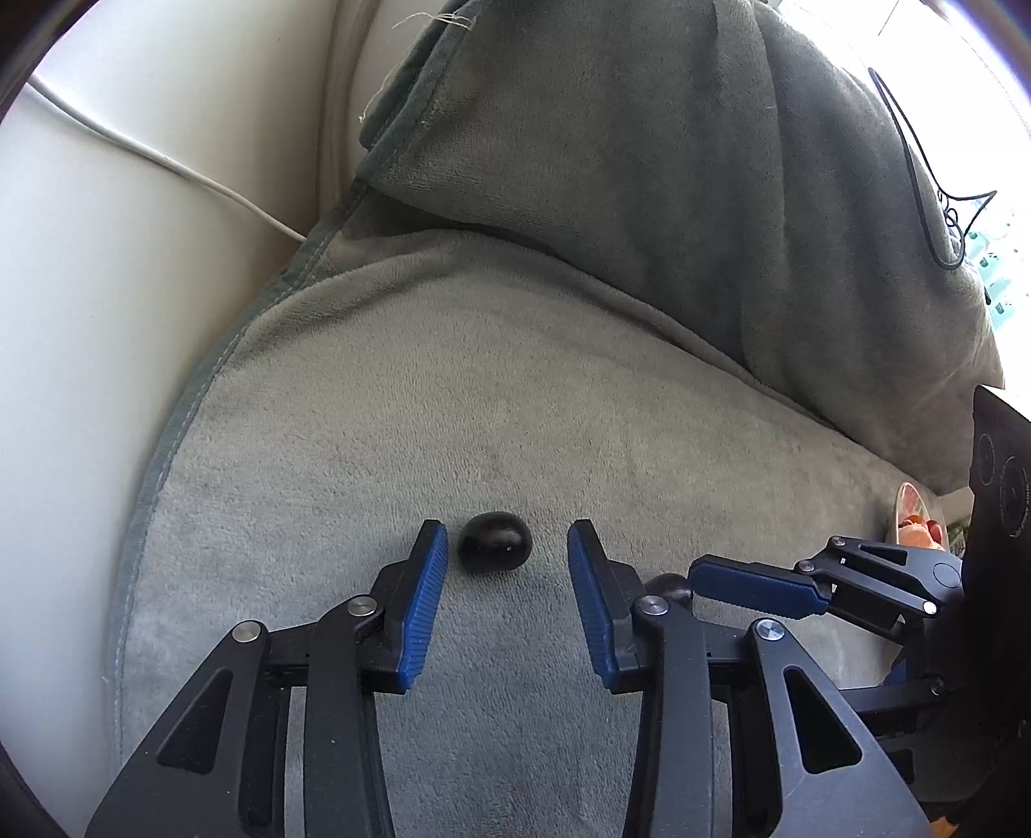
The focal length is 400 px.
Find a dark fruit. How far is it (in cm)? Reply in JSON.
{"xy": [495, 550], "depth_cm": 11.0}
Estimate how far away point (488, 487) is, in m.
0.14
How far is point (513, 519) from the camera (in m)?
0.12
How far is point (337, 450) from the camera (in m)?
0.12
